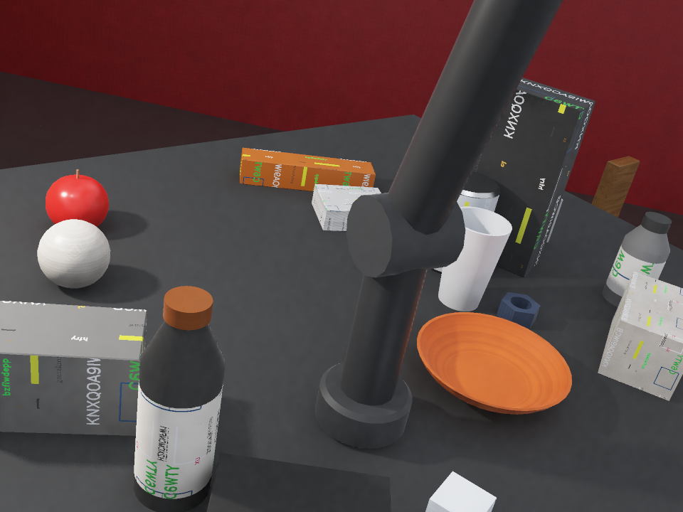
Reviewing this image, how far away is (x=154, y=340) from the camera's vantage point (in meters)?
0.48

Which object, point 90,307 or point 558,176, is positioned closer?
point 90,307

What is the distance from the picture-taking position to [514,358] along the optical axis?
75.1 cm

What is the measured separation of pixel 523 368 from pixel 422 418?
139 mm

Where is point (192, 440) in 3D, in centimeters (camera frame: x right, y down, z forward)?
(-9.8, 12.2, 49.6)

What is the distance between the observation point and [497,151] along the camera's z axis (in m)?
0.88

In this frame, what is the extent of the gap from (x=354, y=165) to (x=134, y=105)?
2937mm

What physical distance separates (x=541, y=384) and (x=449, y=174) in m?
0.31

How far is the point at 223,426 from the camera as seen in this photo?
1.996 ft

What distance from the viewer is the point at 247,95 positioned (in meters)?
3.71

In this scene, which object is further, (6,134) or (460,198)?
(6,134)

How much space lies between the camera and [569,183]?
12.194 feet

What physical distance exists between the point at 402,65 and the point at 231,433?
314.1cm

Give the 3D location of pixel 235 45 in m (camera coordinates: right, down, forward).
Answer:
(-0.508, -1.005, 3.598)

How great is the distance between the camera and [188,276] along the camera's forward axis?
2.592 ft

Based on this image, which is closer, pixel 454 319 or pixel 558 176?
pixel 454 319

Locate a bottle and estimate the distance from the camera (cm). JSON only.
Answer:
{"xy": [178, 405], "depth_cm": 47.7}

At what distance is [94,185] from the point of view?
31.92 inches
